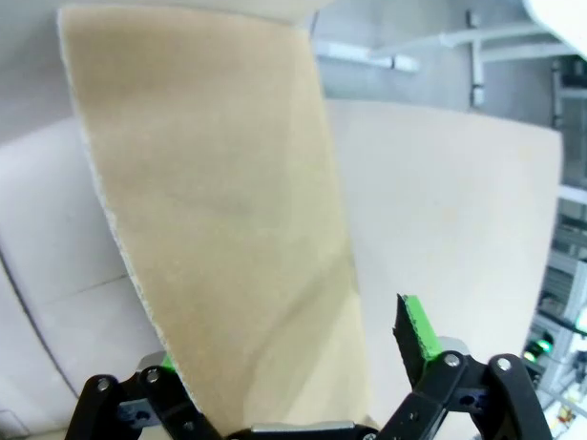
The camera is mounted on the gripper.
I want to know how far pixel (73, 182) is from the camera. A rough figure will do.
20 cm.

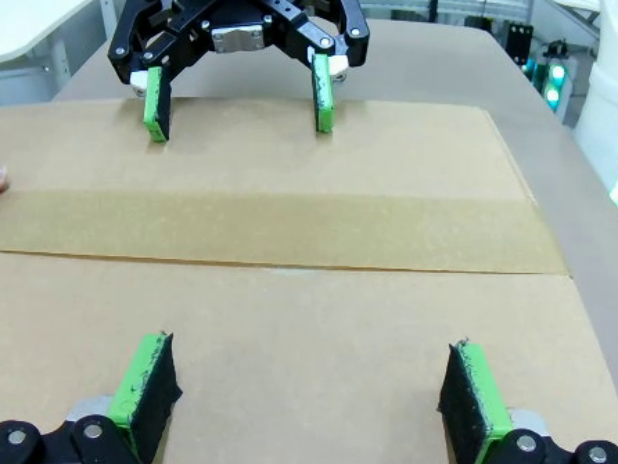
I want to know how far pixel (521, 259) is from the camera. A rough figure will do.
20 cm.

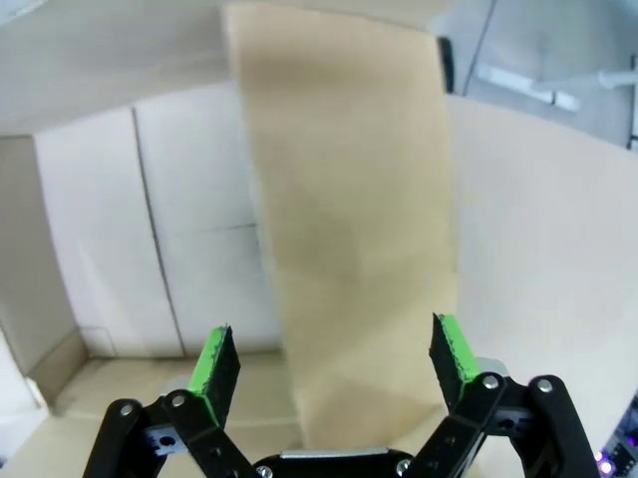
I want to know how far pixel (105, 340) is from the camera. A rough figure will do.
33 cm.

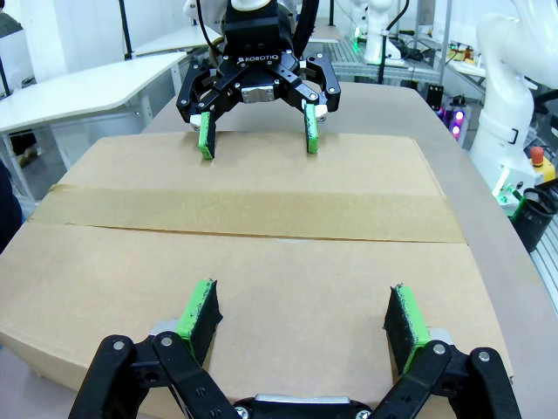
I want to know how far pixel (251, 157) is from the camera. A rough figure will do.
27 cm.

